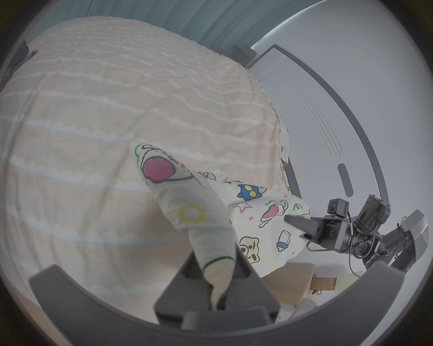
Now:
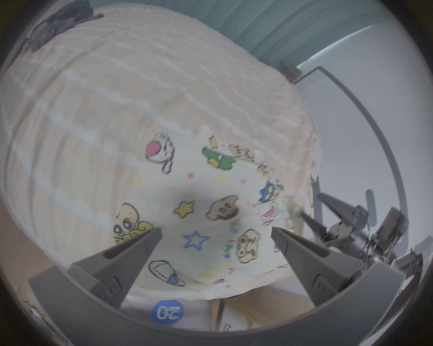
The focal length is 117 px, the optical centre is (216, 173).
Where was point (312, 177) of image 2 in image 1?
[283, 160]
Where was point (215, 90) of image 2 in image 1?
[165, 116]
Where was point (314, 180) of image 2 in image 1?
[286, 162]
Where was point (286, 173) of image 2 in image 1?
[256, 176]
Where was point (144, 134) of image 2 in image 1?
[112, 210]
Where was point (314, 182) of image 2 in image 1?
[287, 164]
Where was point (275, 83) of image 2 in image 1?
[230, 76]
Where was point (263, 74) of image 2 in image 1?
[216, 69]
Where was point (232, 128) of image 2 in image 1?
[193, 156]
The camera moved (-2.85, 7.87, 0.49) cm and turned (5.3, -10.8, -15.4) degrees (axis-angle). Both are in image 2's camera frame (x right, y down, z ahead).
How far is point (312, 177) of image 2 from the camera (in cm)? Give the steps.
In image 1: (283, 160)
Lens distortion: too large to triangulate
Estimated depth: about 51.0 cm
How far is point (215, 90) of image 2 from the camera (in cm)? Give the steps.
In image 1: (165, 116)
Lens distortion: too large to triangulate
Estimated depth: about 24.5 cm
